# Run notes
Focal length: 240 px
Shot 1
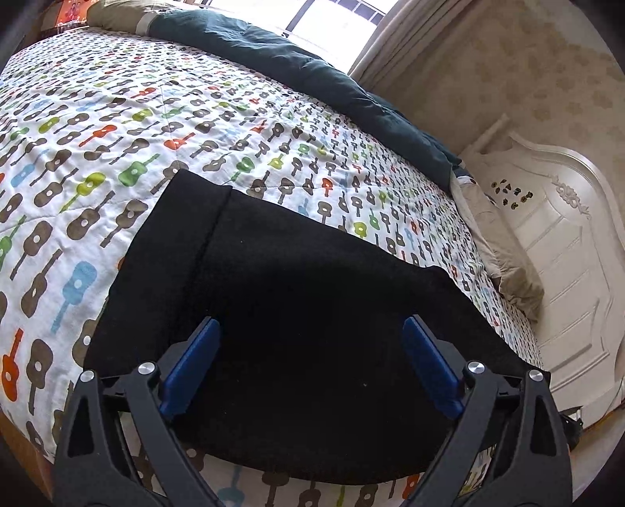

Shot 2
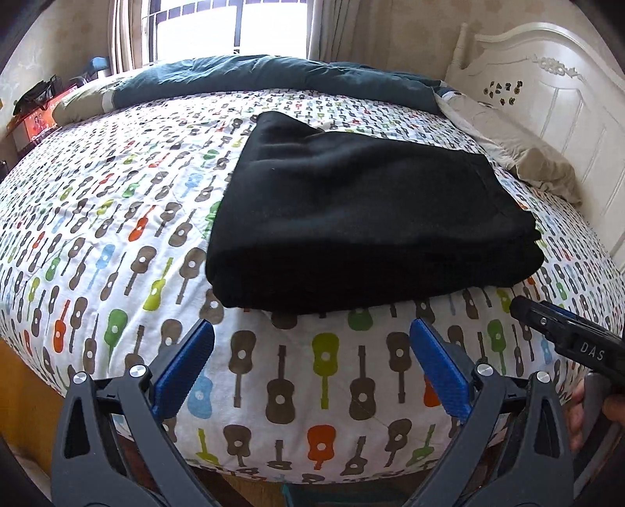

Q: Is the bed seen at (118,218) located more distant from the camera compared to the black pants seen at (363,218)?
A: yep
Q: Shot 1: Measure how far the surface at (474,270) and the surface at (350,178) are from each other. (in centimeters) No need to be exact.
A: 36 centimeters
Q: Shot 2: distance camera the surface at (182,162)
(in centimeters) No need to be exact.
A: 27 centimeters
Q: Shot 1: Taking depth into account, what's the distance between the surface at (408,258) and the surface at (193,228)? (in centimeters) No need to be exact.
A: 27 centimeters
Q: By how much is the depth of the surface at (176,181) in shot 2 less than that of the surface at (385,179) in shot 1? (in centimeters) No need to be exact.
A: 23 centimeters
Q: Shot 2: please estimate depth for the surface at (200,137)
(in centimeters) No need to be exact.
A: 33 centimeters
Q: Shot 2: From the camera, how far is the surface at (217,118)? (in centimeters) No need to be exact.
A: 39 centimeters
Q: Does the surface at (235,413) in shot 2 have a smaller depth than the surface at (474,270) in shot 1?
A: yep
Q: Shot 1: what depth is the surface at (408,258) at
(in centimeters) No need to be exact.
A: 31 centimeters
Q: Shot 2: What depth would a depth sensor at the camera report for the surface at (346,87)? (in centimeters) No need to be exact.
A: 63 centimeters
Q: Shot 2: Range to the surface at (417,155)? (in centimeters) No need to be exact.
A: 22 centimeters
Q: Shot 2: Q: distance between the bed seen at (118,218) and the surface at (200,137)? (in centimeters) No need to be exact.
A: 21 centimeters
